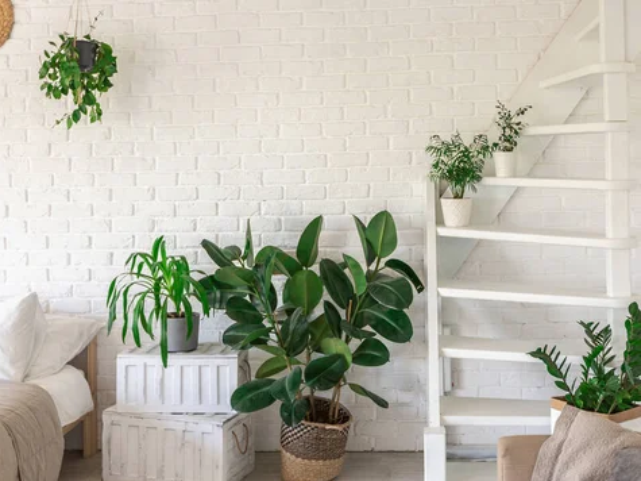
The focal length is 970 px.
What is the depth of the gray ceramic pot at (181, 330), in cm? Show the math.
Edges: (183, 316), (183, 352)
Actual size ≈ 17.6 cm
Apparent size = 352 − 316 = 36 px
Distance from the camera = focal length × actual size ÷ apparent size = 970 × 17.6 ÷ 36 = 474.2 cm
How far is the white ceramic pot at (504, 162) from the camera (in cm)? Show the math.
Edges: (504, 151), (504, 177)
Actual size ≈ 12.4 cm
Apparent size = 177 − 151 = 26 px
Distance from the camera = focal length × actual size ÷ apparent size = 970 × 12.4 ÷ 26 = 462.6 cm
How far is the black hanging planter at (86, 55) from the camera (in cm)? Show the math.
Edges: (86, 39), (86, 72)
Actual size ≈ 16.6 cm
Apparent size = 72 − 39 = 33 px
Distance from the camera = focal length × actual size ÷ apparent size = 970 × 16.6 ÷ 33 = 487.9 cm
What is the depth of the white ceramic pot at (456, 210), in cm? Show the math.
Edges: (441, 209), (472, 209)
Actual size ≈ 14.4 cm
Apparent size = 472 − 441 = 31 px
Distance from the camera = focal length × actual size ÷ apparent size = 970 × 14.4 ÷ 31 = 450.6 cm
